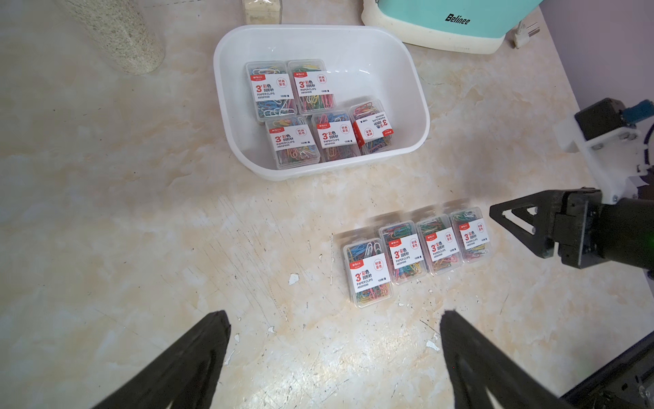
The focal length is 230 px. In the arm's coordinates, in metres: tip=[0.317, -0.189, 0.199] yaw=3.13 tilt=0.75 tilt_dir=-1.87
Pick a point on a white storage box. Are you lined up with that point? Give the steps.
White storage box: pixel (407, 70)
Going straight down, the gripper lands at: (288, 283)
Gap right in the picture ≈ 0.143 m
Gap up in the picture ≈ 0.257 m
Picture right, in the arm's axes = (cos(yaw), sin(yaw)) = (cos(3.13), sin(3.13)) = (-1.000, 0.012)
Picture up, in the arm's axes = (-sin(yaw), cos(yaw)) = (-0.012, -1.000)
Move = gap right × picture right + gap up × picture up = 0.143 × (-1.000, 0.012) + 0.257 × (-0.012, -1.000) = (-0.146, -0.255) m
Target = tip + move = (0.317, -0.189) + (-0.146, -0.255) = (0.171, -0.444) m
Length of the move = √((-0.146)² + (-0.255)²) = 0.294 m
Lined up (within 0.02 m)? 0.294 ≥ 0.02, so no
